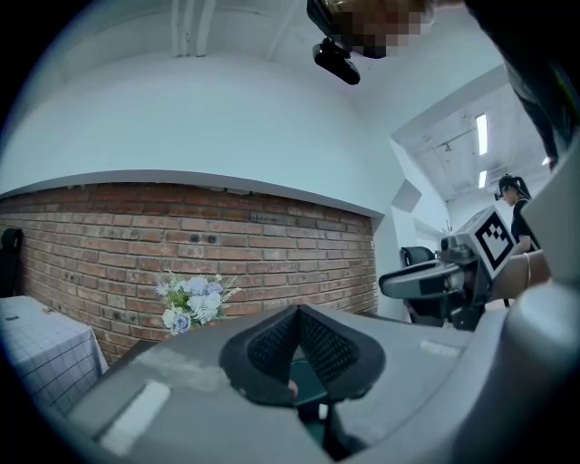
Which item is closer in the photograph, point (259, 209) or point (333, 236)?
point (259, 209)

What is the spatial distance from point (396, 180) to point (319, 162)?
579 mm

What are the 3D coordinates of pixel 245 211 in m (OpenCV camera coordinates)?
(-0.217, -0.106, 0.595)

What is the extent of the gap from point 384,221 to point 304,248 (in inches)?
25.47

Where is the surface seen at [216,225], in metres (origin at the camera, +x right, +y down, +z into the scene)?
(-0.324, -0.042, 0.531)

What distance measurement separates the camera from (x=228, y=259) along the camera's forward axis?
0.529 m

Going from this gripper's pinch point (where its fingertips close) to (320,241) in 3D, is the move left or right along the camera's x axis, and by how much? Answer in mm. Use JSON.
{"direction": "right", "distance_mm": 142}

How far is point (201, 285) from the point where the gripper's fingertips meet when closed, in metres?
0.342

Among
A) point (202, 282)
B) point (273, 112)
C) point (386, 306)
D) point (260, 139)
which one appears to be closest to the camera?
point (202, 282)

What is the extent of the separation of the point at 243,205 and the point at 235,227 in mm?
113

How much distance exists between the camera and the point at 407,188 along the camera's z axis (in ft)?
2.526

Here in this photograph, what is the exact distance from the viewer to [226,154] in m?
0.466

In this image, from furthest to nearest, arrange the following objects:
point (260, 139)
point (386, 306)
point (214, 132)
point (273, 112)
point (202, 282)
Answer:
point (386, 306) > point (273, 112) > point (260, 139) > point (214, 132) > point (202, 282)

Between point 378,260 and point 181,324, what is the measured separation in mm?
1095

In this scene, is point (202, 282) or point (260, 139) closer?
point (202, 282)

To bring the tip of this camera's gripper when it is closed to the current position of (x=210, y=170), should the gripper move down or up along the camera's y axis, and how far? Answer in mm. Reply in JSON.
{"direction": "up", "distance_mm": 290}

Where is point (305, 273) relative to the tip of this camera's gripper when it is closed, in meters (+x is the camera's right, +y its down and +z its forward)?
(0.056, 0.136, 0.551)

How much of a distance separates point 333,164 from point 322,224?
0.356 m

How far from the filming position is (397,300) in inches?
28.09

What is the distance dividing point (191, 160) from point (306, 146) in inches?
21.98

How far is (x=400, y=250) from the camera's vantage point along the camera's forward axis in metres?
0.759

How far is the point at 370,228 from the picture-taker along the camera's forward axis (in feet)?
3.131

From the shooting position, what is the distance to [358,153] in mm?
893

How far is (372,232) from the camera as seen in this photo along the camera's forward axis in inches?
37.63

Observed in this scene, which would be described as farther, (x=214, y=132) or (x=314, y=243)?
(x=314, y=243)

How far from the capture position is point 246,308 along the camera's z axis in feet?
1.693

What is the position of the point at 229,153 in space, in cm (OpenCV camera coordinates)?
(-25.3, -32.7, 47.2)
